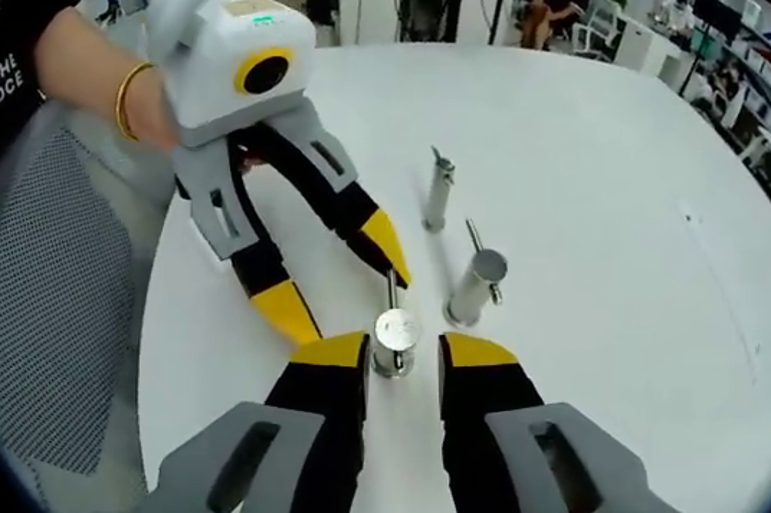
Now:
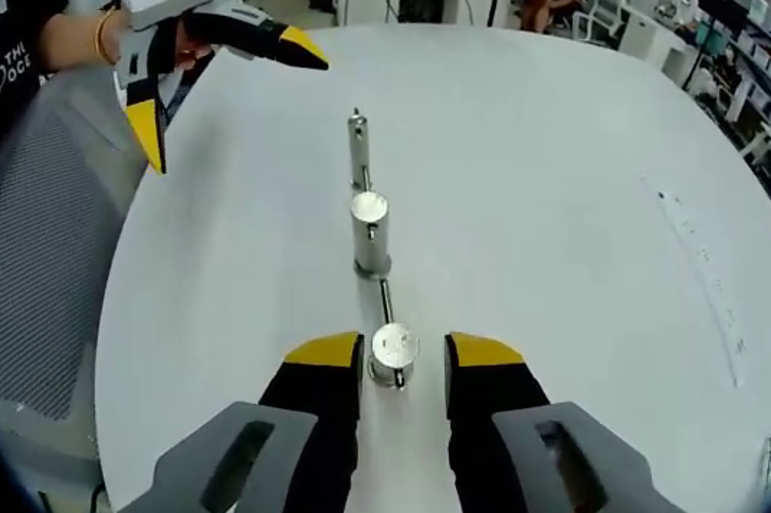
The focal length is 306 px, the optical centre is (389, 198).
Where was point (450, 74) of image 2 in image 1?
[489, 100]
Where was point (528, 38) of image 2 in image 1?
[548, 58]
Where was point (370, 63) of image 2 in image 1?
[406, 87]
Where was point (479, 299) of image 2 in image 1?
[556, 336]
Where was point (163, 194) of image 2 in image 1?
[195, 235]
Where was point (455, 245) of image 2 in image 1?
[529, 285]
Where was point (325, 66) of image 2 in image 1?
moved
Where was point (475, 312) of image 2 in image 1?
[553, 349]
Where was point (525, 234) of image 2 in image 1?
[585, 269]
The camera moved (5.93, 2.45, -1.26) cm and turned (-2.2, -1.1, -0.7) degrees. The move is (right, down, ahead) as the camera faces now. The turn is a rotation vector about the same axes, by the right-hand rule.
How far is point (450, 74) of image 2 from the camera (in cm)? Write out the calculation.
Same point in image 1: (489, 100)
Lens distortion: too large to triangulate
Depth ≈ 38.4 cm
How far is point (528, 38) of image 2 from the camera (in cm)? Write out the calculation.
Same point in image 1: (548, 58)
Lens distortion: too large to triangulate
Depth ≈ 53.3 cm
